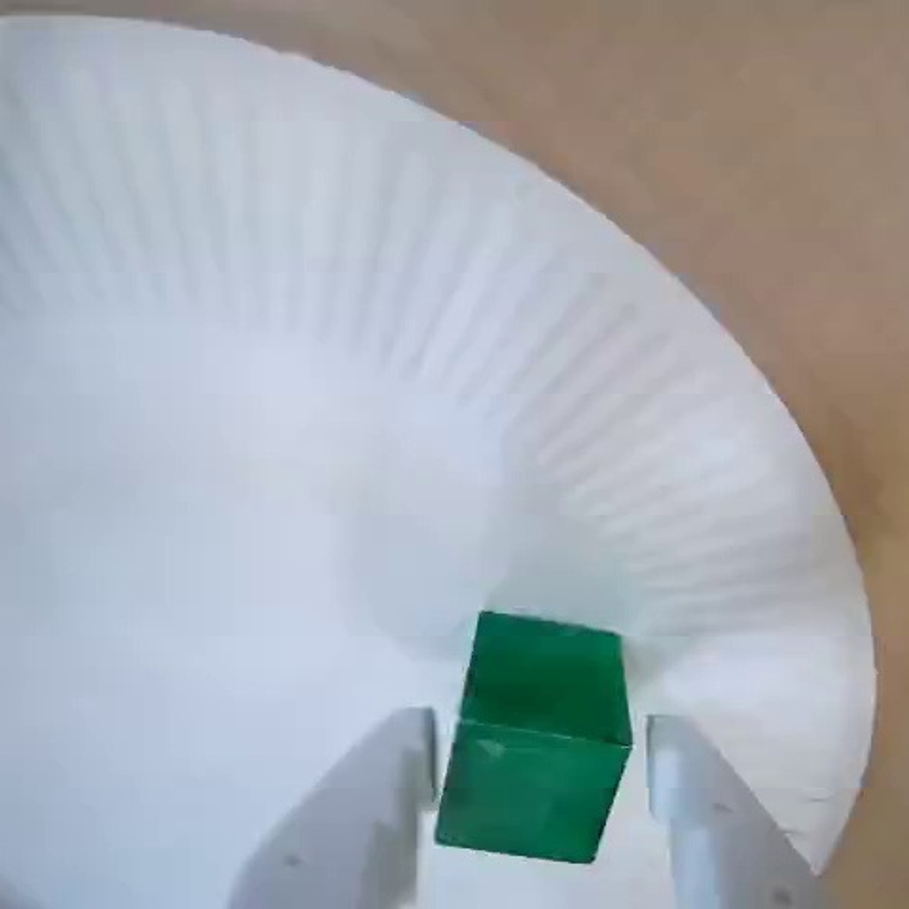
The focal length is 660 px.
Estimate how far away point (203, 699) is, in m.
0.120
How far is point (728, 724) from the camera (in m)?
0.122
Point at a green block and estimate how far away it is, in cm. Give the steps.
Position in the image: (538, 731)
Endpoints: (519, 855), (567, 623)
Size in pixels = sqrt((567 - 519)^2 + (855 - 623)^2) = 237 px
Physical size ≈ 3.7 cm
Depth = focal length * physical size / size in pixels = 660 * 3.7 / 237 = 10.3 cm
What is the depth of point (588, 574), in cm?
10.9
